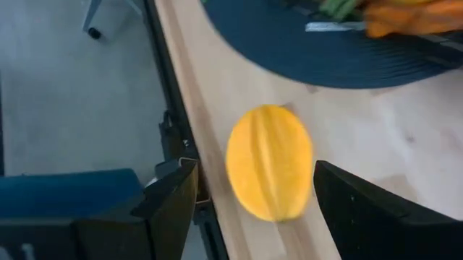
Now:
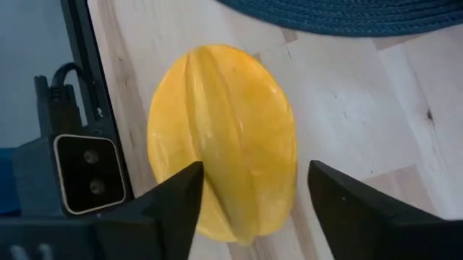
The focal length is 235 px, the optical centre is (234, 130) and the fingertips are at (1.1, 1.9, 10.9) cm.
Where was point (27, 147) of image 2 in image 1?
[164, 165]
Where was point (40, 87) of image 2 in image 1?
[161, 129]
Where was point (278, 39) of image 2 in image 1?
[305, 91]
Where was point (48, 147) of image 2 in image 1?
[177, 164]
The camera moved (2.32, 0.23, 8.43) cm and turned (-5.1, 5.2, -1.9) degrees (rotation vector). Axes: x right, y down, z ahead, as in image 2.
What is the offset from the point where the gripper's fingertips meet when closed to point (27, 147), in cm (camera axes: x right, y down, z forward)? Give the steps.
Same point in image 1: (164, 165)
Lens distortion: small
With the camera's turn undone = (164, 165) rotated by (5.1, -5.2, 1.9) degrees = (140, 142)
Disparity in x = 140 − 27 = 113 px
Pixels from centre = 140 − 234 = -94 px
Depth = (focal length × move right − pixels from centre × move ahead) ÷ disparity = (235 × 2.32 − (-94) × 8.43) ÷ 113 = (545.2 − (-792.42)) ÷ 113 = 1337.62 ÷ 113 = 11.8 cm
Right of the camera ≈ -10.6 cm
Down from the camera ≈ 0.9 cm
Offset = (right, down, depth) − fingertips = (-10.6, 0.9, 11.8) − (1.1, 1.9, 10.9) = (-11.7, -1.0, 0.9) cm
Would closing now pinch that exact spot? no
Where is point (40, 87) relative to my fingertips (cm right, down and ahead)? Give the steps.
Same point in image 1: (161, 129)
Lens distortion: small
With the camera's turn undone = (161, 129) rotated by (5.1, -5.2, 1.9) degrees = (137, 105)
Disparity in x = 137 − 40 = 97 px
Pixels from centre = 137 − 234 = -97 px
Depth = (focal length × move right − pixels from centre × move ahead) ÷ disparity = (235 × 2.32 − (-97) × 8.43) ÷ 97 = (545.2 − (-817.71)) ÷ 97 = 1362.91 ÷ 97 = 14.1 cm
Right of the camera ≈ -11.9 cm
Down from the camera ≈ -2.6 cm
Offset = (right, down, depth) − fingertips = (-11.9, -2.6, 14.1) − (1.1, 1.9, 10.9) = (-13.0, -4.5, 3.2) cm
Would closing now pinch that exact spot? no
